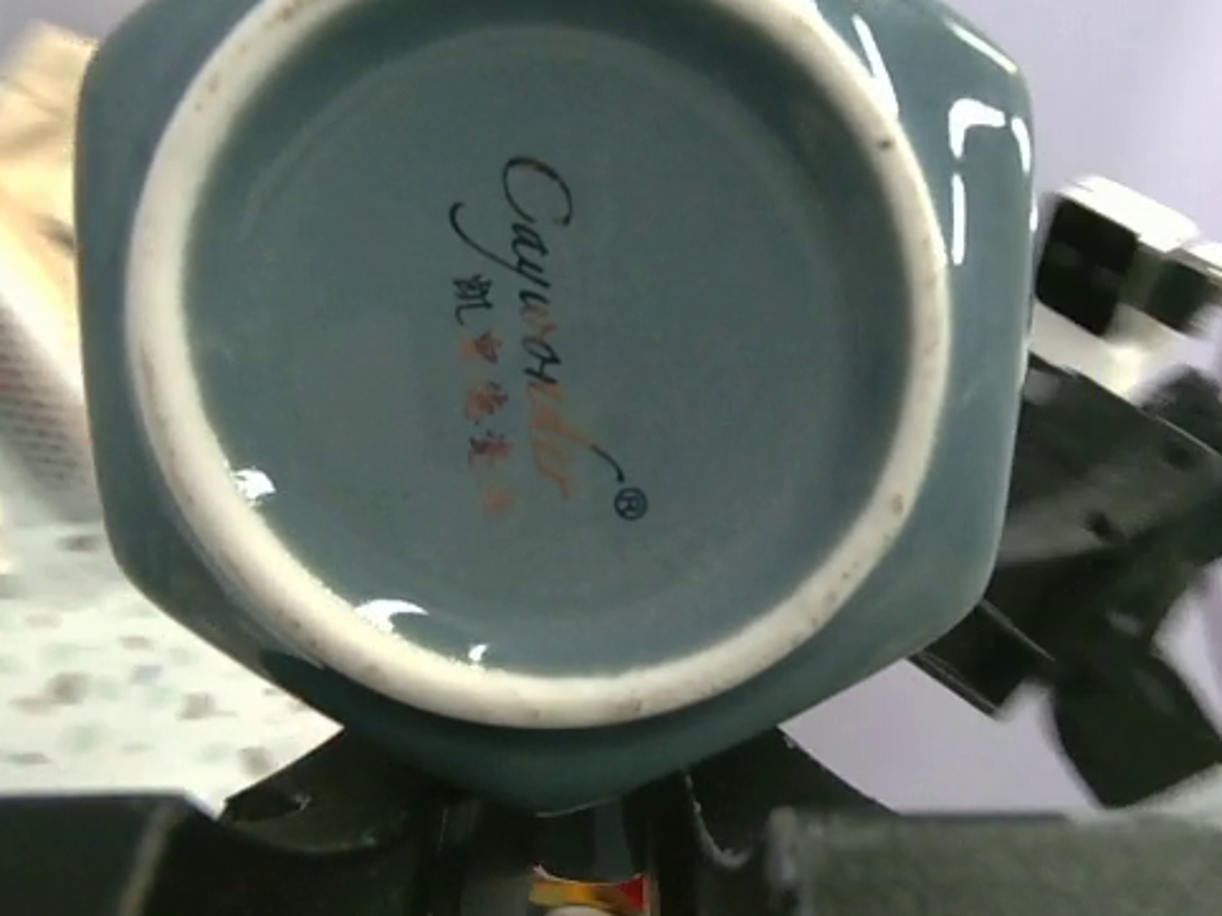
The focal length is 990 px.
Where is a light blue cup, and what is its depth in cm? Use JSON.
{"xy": [555, 211], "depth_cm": 6.8}
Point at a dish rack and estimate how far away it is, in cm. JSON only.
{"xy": [8, 342], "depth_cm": 49.1}
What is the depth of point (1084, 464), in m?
0.30
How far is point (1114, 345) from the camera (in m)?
0.34
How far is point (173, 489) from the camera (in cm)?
6.5
